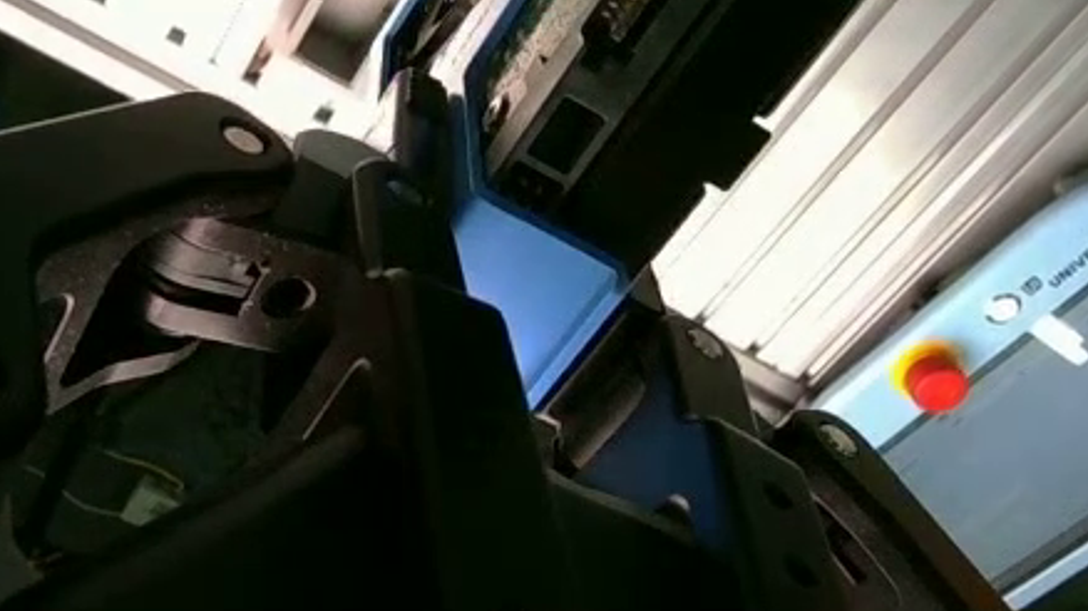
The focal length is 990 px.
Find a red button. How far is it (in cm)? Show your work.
Position in the image: (932, 381)
Opposite edges: (915, 360), (959, 404)
Apparent size = sqrt((959 - 915)**2 + (404 - 360)**2) = 62 px
True size ~ 3.1 cm
Distance = focal length * true size / apparent size = 990 * 3.1 / 62 = 49.5 cm
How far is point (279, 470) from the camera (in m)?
0.080
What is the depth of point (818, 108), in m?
0.491
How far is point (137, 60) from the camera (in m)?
0.478
